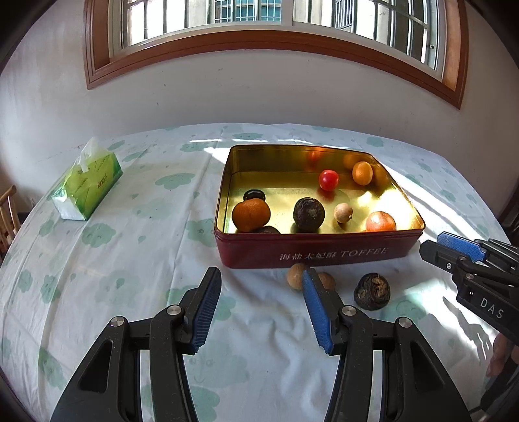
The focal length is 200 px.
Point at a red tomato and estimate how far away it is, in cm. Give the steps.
Pixel: (328, 179)
Opposite edges: (328, 169), (328, 191)
Size in pixels = 191 - 169 = 22 px
True size ≈ 3.3 cm
Distance = focal length × true size / size in pixels = 200 × 3.3 / 22 = 30.0 cm
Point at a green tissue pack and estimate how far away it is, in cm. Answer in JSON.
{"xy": [90, 185], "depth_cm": 23.5}
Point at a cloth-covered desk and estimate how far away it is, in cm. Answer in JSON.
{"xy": [129, 260], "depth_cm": 19.4}
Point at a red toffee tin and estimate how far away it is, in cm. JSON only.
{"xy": [319, 251], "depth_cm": 17.9}
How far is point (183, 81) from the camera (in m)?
0.495
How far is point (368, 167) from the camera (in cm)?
28.5
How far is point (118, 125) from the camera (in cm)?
57.3
